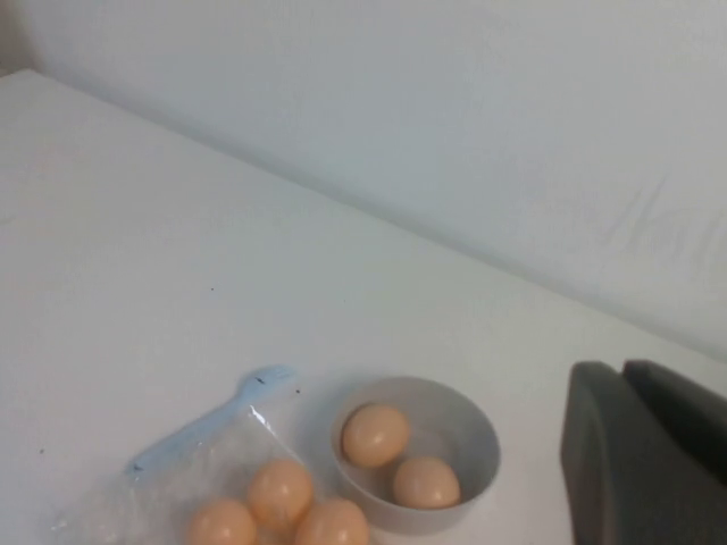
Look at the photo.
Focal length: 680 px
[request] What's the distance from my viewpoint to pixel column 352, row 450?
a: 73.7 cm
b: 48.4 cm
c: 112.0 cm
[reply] b
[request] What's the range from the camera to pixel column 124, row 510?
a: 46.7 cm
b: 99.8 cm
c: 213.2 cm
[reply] a
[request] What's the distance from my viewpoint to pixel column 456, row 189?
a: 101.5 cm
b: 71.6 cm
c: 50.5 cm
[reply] b
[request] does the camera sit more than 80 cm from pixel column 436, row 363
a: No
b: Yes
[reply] a
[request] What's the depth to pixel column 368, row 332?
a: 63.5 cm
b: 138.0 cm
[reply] a
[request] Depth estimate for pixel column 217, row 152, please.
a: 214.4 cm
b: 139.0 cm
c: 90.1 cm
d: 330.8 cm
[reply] c
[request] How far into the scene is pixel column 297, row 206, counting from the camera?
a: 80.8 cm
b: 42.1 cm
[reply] a
